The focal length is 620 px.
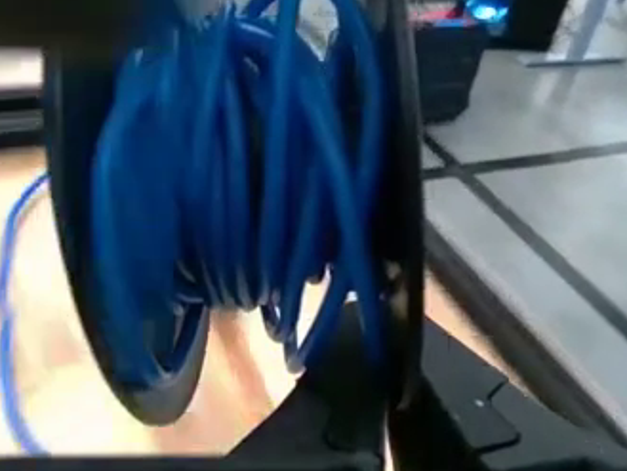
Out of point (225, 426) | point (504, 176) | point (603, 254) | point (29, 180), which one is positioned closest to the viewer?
point (225, 426)

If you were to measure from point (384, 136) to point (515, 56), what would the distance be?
3.27m

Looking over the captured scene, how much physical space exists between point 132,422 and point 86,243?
0.788ft

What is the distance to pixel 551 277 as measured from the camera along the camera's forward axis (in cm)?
173.9

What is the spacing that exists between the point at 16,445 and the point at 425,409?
27.3 cm

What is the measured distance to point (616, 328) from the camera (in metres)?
1.61

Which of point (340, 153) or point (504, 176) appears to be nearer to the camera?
point (340, 153)

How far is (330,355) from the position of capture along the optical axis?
8.3cm

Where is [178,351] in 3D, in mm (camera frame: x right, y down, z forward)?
(-23, 20, 104)

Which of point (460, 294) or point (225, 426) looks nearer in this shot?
point (225, 426)

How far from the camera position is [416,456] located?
0.265 feet

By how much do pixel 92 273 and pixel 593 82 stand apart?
323.7cm

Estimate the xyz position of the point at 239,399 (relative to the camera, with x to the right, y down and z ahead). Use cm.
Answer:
(-3.9, 8.6, 32.4)

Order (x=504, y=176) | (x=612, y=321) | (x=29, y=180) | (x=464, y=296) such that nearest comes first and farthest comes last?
(x=464, y=296), (x=29, y=180), (x=612, y=321), (x=504, y=176)

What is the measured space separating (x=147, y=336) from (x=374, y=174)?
4.4 centimetres

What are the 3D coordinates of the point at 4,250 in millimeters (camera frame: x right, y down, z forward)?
(-193, 10, 388)

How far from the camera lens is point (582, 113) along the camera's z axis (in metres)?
2.63

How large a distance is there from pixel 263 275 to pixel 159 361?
0.077 feet

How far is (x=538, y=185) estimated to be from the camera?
2.12m

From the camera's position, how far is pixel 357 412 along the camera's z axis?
2.63 inches

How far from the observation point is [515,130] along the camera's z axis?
7.928 ft

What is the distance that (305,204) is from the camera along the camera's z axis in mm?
90

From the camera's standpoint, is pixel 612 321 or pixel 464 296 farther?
pixel 612 321
